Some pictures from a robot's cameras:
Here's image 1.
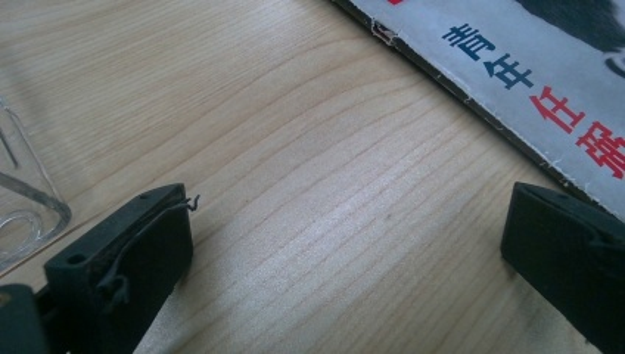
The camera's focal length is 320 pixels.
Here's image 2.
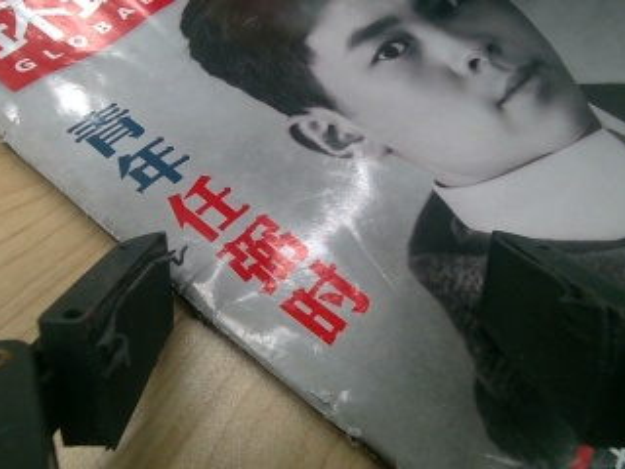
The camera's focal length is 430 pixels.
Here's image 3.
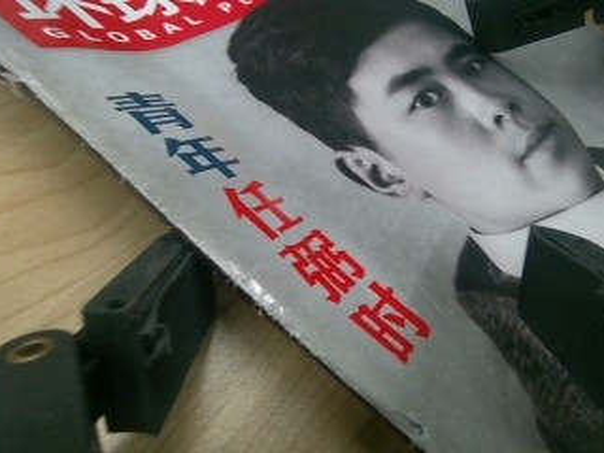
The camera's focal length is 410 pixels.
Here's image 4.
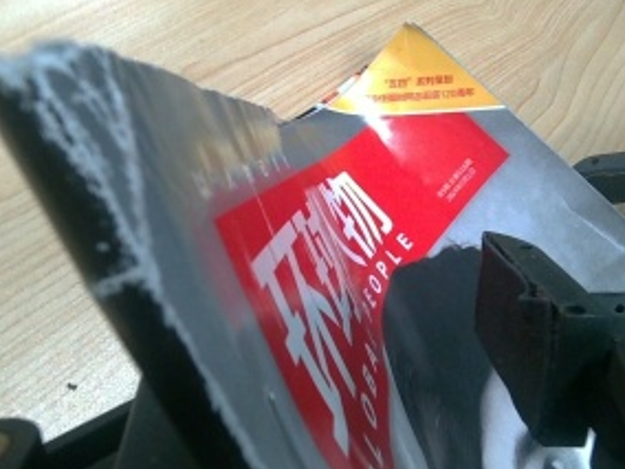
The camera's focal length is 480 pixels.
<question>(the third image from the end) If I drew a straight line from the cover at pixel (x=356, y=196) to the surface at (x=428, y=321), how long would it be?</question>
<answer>The distance is about 3.8 cm.</answer>
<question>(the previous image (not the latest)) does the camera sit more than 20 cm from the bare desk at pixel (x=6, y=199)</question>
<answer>no</answer>
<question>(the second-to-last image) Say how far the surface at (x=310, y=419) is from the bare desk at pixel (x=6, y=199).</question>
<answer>The distance is about 9.6 cm.</answer>
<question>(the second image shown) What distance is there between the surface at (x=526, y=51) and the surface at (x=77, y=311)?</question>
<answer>Close to 16.2 cm.</answer>
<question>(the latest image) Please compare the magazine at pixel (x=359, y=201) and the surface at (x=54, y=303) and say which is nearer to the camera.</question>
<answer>The surface at (x=54, y=303) is nearer the lens.</answer>
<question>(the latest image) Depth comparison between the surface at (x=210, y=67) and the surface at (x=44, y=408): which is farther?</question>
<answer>I'd go with the surface at (x=210, y=67).</answer>
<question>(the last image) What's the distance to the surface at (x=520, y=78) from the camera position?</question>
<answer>That's 22.5 cm.</answer>
